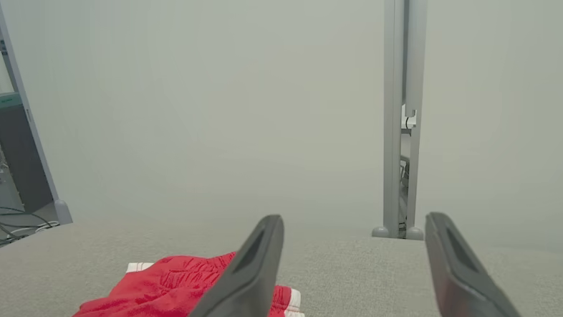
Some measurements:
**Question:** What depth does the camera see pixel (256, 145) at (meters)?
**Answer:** Around 0.821 meters.

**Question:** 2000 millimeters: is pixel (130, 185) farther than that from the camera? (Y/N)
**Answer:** N

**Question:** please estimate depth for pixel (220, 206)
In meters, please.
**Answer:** Roughly 0.909 meters.

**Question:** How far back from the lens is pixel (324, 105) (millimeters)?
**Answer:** It's 733 millimeters away.

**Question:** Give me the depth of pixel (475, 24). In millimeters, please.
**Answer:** It's roughly 588 millimeters from the lens.

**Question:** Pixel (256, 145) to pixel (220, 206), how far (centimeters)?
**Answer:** I'd say 19.7 centimeters.

